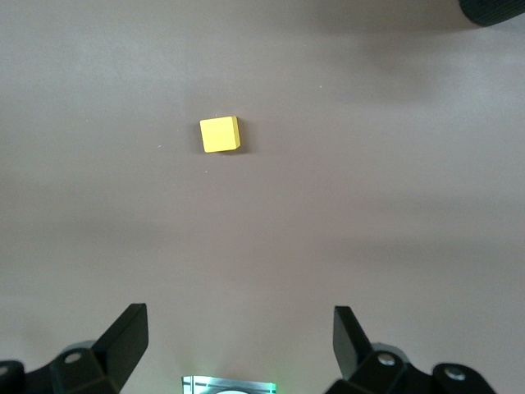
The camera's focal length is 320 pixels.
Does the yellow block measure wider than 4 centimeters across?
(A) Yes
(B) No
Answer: A
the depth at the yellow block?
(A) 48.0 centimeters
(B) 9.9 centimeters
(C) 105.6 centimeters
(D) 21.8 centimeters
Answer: A
